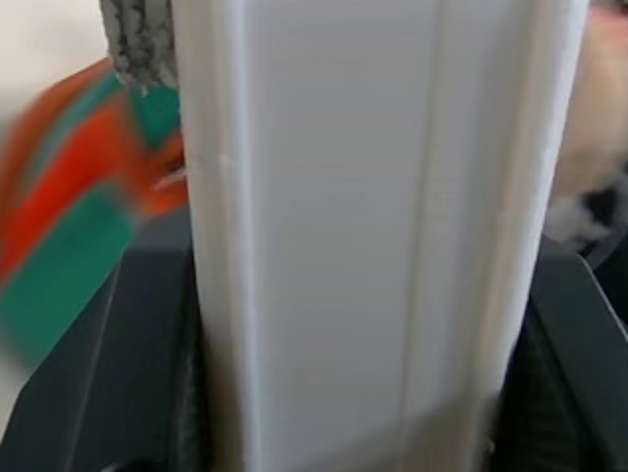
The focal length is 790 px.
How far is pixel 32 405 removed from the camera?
0.200 ft

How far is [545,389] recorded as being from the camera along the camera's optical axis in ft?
0.211

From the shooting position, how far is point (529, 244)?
0.064 metres

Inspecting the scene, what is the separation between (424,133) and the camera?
0.061 m

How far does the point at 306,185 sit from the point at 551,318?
25 millimetres

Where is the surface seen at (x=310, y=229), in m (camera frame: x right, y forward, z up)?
(0.000, 0.062, 0.001)

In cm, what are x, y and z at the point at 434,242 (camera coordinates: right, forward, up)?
(1.0, 6.3, 0.0)

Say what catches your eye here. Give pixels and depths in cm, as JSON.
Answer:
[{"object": "white box", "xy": [375, 137], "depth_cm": 6.1}]

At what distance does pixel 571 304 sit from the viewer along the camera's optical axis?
71 mm

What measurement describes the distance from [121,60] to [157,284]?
0.80 inches

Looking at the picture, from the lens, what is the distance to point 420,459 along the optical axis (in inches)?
2.84

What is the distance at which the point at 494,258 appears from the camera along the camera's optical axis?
0.063 metres

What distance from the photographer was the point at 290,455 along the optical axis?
7.1 centimetres
